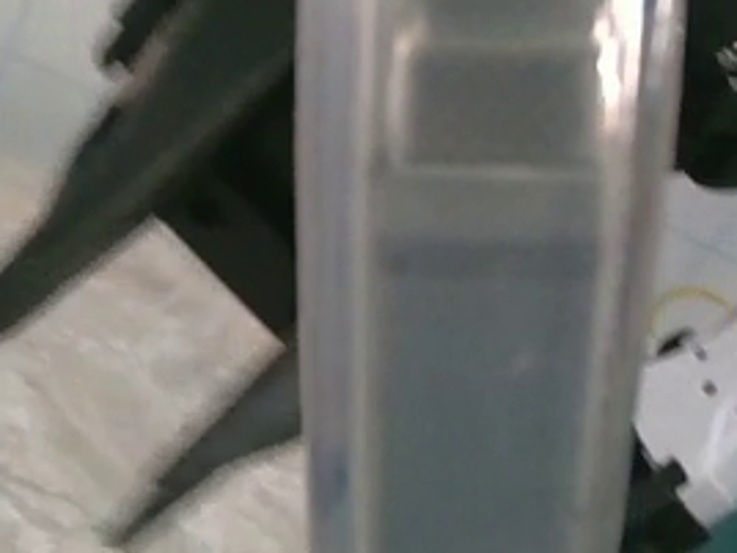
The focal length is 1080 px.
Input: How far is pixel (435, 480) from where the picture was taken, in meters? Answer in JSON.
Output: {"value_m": 0.061}
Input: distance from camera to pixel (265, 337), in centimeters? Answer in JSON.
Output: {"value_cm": 65.2}
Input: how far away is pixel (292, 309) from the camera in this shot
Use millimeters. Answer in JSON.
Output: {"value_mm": 208}
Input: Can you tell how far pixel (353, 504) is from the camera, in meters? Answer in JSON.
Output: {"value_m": 0.063}
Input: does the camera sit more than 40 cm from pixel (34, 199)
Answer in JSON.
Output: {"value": true}
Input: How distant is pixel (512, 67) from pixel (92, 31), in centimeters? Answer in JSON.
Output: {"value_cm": 67.6}
